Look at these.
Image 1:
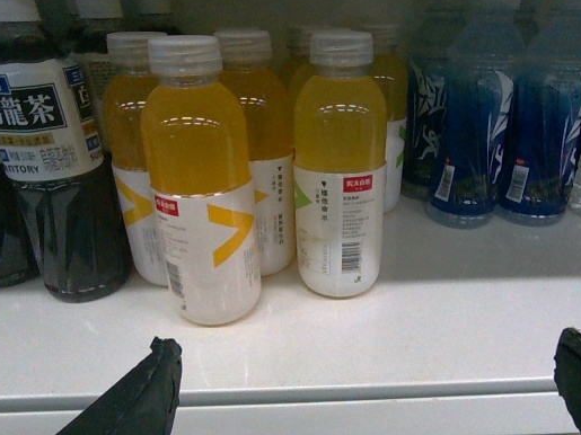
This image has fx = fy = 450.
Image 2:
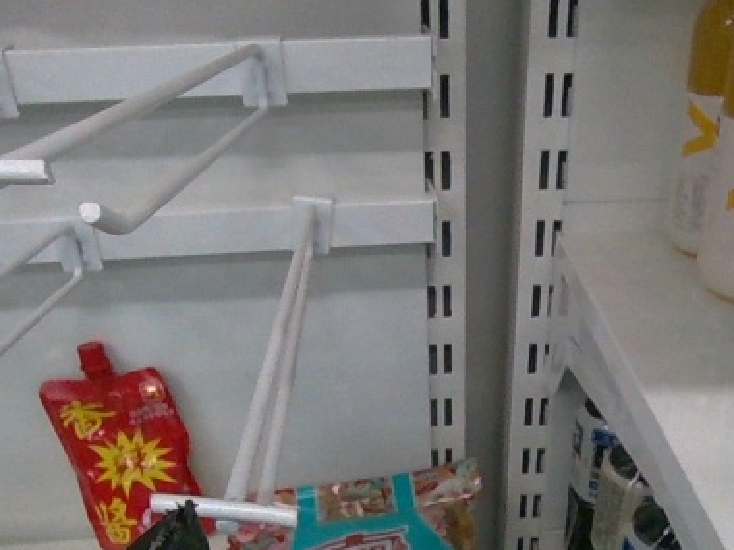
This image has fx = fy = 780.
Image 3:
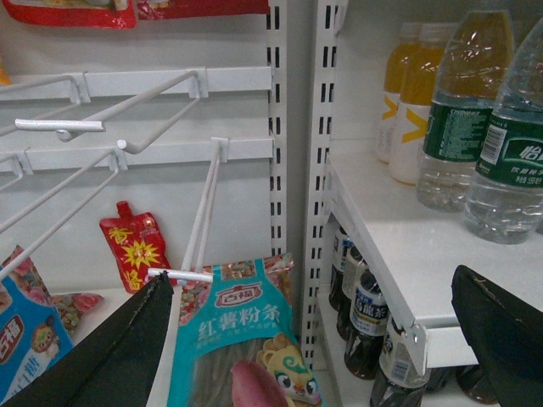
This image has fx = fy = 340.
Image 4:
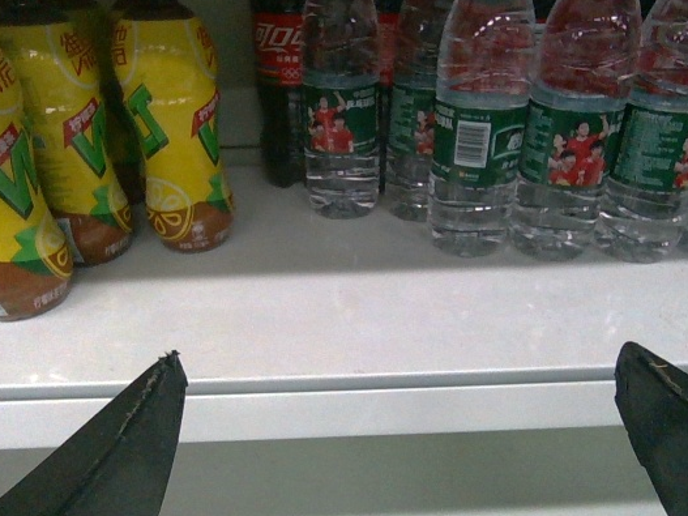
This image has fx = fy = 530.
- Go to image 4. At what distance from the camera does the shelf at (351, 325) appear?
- I'd estimate 13.1 inches.
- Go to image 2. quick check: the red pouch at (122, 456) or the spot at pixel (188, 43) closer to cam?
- the spot at pixel (188, 43)
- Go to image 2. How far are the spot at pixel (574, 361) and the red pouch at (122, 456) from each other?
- Approximately 13.1 inches.
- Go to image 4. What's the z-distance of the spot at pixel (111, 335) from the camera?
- It's roughly 13.0 inches from the lens.
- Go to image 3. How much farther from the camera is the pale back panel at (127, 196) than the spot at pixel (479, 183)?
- 8.3 inches more distance.
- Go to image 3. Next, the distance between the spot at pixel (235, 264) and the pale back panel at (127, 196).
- About 8.5 inches.
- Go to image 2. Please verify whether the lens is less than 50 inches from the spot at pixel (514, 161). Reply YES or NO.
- YES.
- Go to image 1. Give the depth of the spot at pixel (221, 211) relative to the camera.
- Depth: 11.1 inches.
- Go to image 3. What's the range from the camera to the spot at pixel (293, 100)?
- Roughly 20.2 inches.
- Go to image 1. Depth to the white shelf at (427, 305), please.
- I'd say 13.0 inches.
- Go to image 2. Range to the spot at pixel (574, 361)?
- I'd estimate 19.4 inches.
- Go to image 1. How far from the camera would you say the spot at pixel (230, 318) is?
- About 12.5 inches from the camera.
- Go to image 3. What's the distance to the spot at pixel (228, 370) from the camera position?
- 16.8 inches from the camera.
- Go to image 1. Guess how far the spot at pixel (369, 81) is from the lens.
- 11.6 inches or so.
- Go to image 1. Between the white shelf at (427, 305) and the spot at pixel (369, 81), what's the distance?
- Looks like 6.6 inches.
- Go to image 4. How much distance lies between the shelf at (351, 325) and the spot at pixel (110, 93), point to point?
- I'd say 9.7 inches.
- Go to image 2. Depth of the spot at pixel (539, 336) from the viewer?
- About 22.7 inches from the camera.
